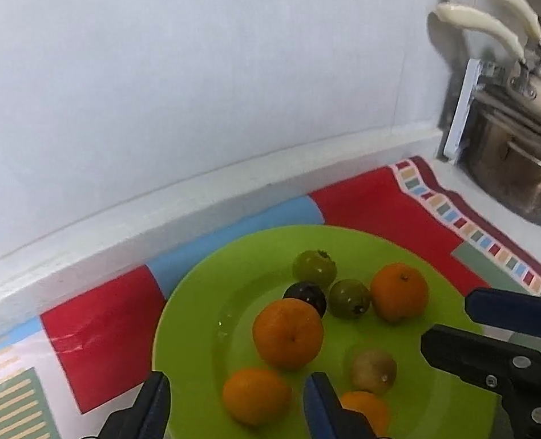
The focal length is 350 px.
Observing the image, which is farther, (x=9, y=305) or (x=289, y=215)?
(x=289, y=215)

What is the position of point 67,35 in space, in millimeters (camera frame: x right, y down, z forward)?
(-103, -106, 147)

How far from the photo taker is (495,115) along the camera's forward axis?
14.67 inches

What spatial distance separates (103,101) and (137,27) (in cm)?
4.9

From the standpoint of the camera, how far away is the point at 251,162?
0.936 ft

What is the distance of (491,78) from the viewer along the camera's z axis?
0.41m

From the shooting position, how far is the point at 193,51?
203mm

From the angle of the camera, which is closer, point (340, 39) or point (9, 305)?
point (9, 305)

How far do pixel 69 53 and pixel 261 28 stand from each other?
0.423ft

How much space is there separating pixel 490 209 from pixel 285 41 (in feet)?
1.06

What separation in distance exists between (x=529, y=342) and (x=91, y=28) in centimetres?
37.9

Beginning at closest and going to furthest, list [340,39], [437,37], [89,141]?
[89,141] < [340,39] < [437,37]

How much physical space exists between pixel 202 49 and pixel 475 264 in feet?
0.96

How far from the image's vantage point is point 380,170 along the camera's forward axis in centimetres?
37.4

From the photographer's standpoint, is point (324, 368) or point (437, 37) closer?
point (324, 368)

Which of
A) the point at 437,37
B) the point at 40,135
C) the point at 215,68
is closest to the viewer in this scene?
the point at 40,135

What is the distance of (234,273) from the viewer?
0.782 feet

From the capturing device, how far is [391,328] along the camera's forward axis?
0.22m

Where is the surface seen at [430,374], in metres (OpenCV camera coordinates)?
(0.106, 0.094, 0.193)

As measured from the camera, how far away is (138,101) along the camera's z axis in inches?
7.79

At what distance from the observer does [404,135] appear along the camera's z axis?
1.334 ft

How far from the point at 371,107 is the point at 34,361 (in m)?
0.38

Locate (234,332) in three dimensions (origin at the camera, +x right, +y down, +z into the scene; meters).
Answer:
(-0.022, 0.070, 0.209)
